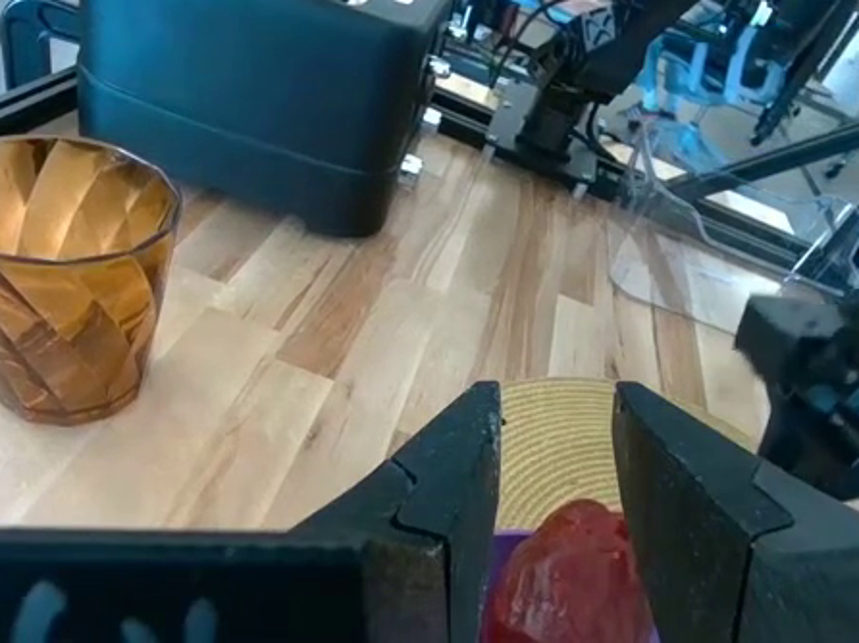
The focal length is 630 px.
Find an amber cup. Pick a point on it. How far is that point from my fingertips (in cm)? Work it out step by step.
Where the fingertips would meet: pixel (566, 411), depth ≈ 11.0 cm
Amber cup: pixel (45, 210), depth ≈ 29.2 cm
Ahead = object depth - fingertip depth = 29.2 - 11.0 = 18.2 cm
Right of the fingertips ≈ -22.9 cm
Down from the fingertips ≈ -6.3 cm
Total distance = √(ahead² + right² + down²) = √(18.2² + (-22.9)² + (-6.3)²) = 29.9 cm
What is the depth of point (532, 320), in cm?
50.1
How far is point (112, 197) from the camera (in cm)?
30.0
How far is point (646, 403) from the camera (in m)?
0.095
